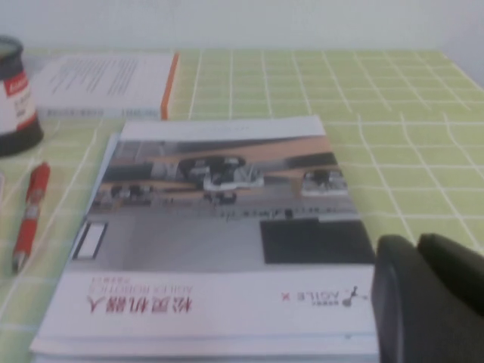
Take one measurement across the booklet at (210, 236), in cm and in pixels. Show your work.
Physical size ≈ 21.1 cm
Edge pixels: (76, 237), (366, 236)
Apparent size = √((366 - 76)² + (237 - 236)²) = 290 px
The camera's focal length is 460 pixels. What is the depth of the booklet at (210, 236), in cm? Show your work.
Distance = focal length · physical size / apparent size = 460 · 21.1 / 290 = 33.5 cm
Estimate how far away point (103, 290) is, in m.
0.29
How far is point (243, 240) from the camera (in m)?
0.33
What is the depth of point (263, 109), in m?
0.55
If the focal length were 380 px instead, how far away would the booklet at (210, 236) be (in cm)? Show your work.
Distance = focal length · physical size / apparent size = 380 · 21.1 / 290 = 27.6 cm
